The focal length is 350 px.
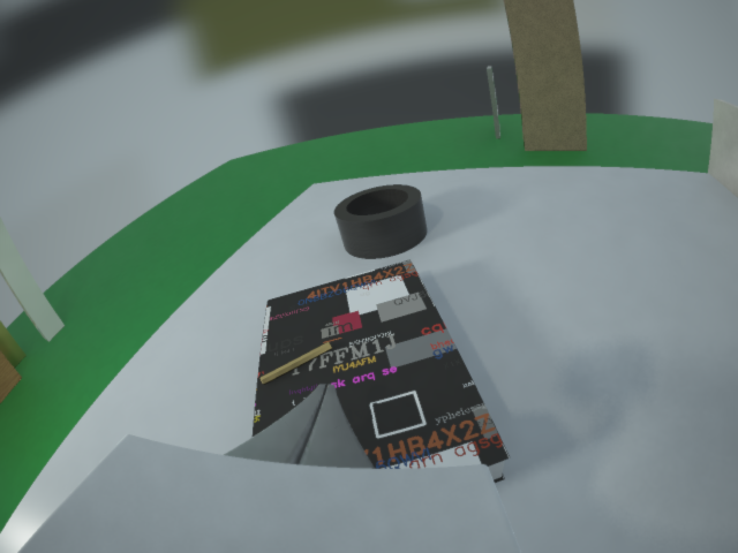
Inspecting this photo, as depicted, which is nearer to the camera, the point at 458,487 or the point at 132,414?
the point at 458,487

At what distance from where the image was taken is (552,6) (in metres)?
1.71

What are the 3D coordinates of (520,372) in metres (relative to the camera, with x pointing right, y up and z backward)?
(0.106, -0.067, -0.220)

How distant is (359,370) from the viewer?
219mm

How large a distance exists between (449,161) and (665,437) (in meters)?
2.67

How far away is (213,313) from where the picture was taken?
0.38 meters

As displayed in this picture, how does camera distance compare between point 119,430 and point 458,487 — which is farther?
point 119,430

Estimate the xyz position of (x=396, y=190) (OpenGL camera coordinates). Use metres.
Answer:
(0.034, 0.109, -0.429)

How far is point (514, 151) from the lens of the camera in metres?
2.51

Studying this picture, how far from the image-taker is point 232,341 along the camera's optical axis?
0.33 m

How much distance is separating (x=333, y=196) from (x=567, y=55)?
2488 mm

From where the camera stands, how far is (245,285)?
16.28 inches

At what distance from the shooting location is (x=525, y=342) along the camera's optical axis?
0.24 metres

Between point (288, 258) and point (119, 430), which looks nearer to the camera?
point (119, 430)

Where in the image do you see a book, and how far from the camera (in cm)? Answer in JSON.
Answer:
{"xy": [379, 371], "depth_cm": 21.4}

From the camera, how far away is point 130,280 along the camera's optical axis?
2.19 metres

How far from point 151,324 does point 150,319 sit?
0.06m

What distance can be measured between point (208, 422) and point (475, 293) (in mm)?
255
